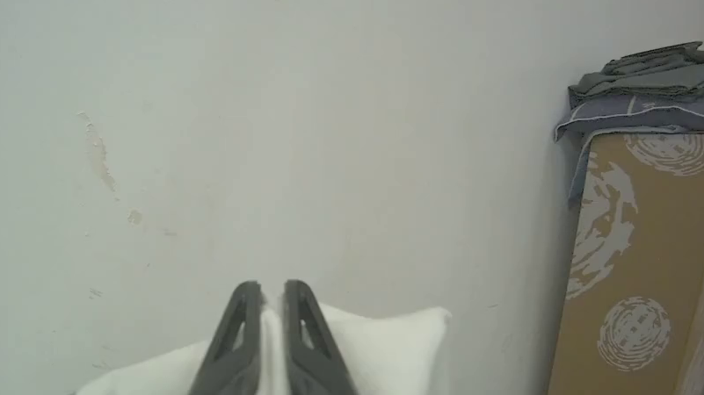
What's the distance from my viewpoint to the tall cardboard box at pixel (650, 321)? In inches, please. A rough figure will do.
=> About 37in from the camera.
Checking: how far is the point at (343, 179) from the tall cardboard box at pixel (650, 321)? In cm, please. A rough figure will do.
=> Around 75cm.
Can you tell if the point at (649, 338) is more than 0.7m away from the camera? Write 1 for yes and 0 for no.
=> 1
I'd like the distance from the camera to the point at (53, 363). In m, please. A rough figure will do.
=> Approximately 0.41m.
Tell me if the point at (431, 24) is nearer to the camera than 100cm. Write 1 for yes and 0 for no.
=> 1
